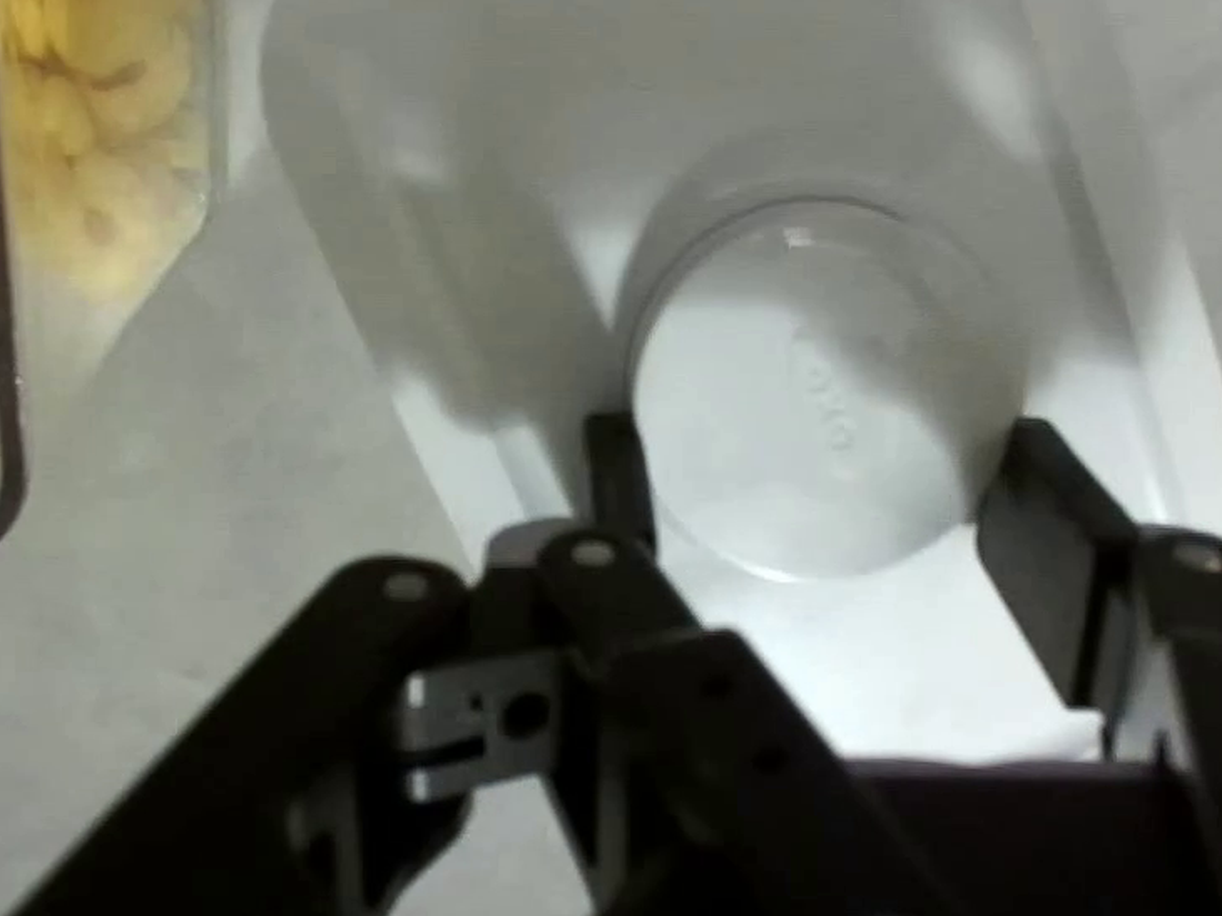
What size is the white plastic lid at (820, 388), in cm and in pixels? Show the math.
Real span ≈ 5.0 cm
Edges: (744, 566), (894, 216)
Span in the image = √((894 - 744)² + (566 - 216)²) = 381 px
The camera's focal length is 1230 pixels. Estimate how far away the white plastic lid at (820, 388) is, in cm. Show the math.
Depth = focal length × real span / span in the image = 1230 × 5.0 / 381 = 16.1 cm
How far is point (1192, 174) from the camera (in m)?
0.331
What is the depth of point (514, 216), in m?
0.161
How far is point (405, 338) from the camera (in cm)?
16.6
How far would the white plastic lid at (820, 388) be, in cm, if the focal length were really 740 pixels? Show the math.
Depth = focal length × real span / span in the image = 740 × 5.0 / 381 = 9.7 cm
